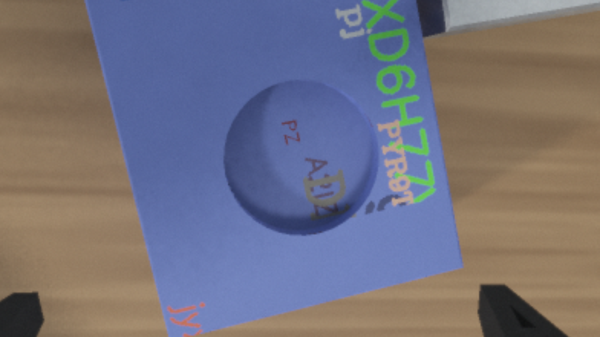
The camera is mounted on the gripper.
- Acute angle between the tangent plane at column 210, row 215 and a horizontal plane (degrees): 0
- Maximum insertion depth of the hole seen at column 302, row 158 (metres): 0.006
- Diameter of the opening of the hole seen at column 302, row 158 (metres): 0.030
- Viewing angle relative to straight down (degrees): 9
